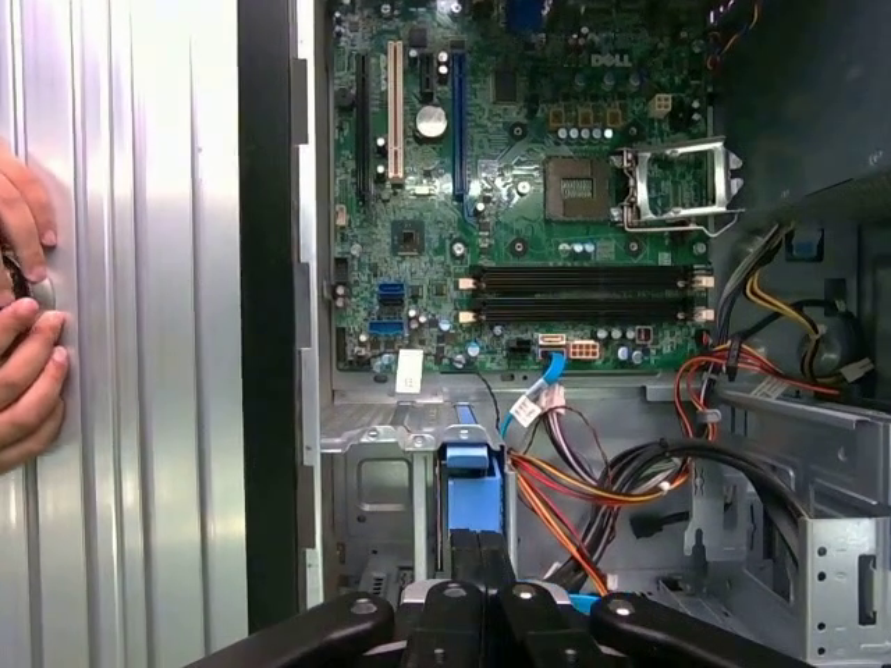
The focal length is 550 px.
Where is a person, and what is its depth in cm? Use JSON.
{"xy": [25, 209], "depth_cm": 34.8}
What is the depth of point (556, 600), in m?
0.12
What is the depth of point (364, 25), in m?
0.35
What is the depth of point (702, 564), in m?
0.38
